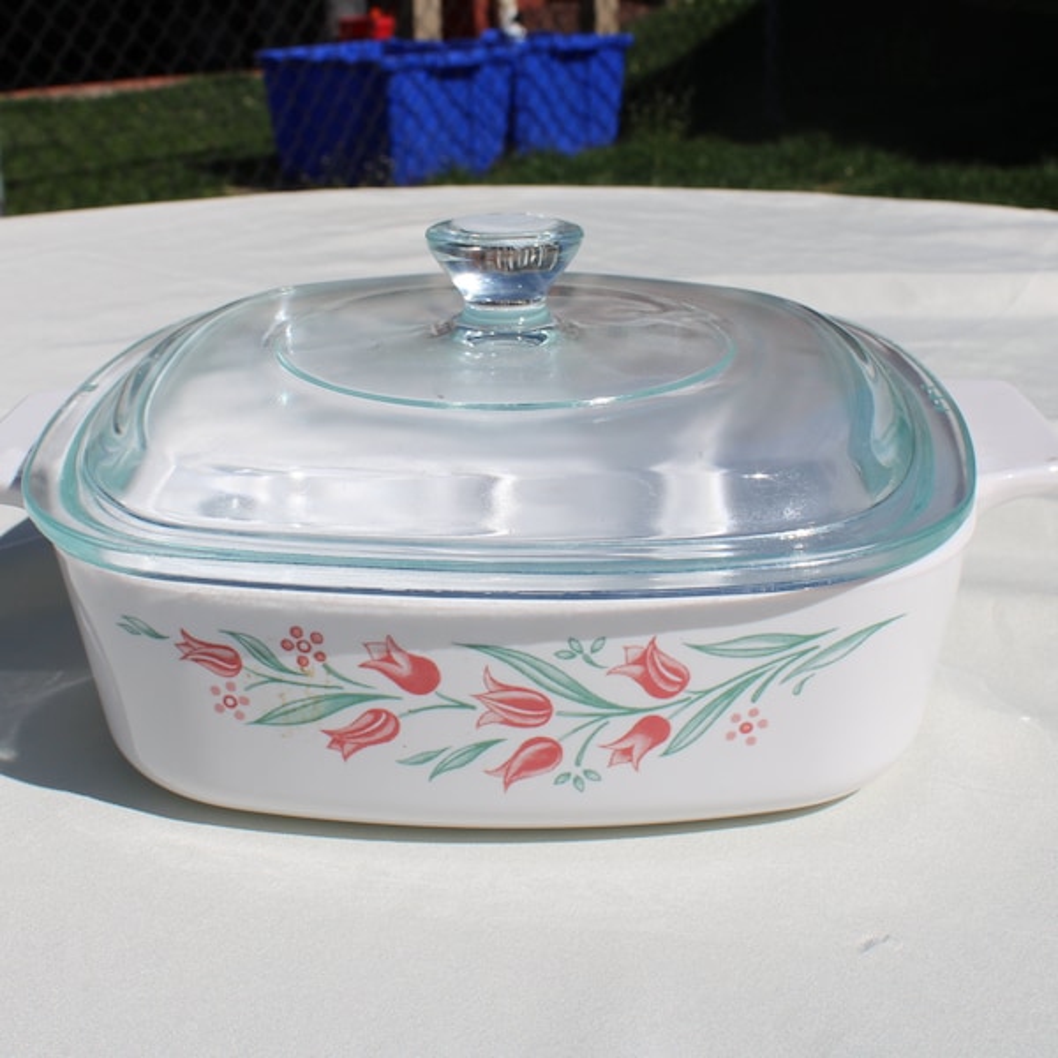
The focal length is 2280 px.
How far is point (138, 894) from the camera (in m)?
0.493
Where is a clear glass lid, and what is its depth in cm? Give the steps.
Position in the image: (506, 434)
Endpoints: (41, 441), (965, 434)
Span in the image = sqrt((965 - 41)^2 + (441 - 434)^2) = 924 px
Real span: about 20.0 cm
Distance from the camera = focal length * real span / span in the image = 2280 * 20.0 / 924 = 49.4 cm
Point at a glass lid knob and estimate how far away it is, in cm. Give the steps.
Position in the image: (505, 270)
Endpoints: (475, 342), (526, 214)
Span in the image = sqrt((526 - 475)^2 + (342 - 214)^2) = 138 px
Real span: about 3.3 cm
Distance from the camera = focal length * real span / span in the image = 2280 * 3.3 / 138 = 54.5 cm
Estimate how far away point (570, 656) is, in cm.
46.9
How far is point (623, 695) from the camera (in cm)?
47.5
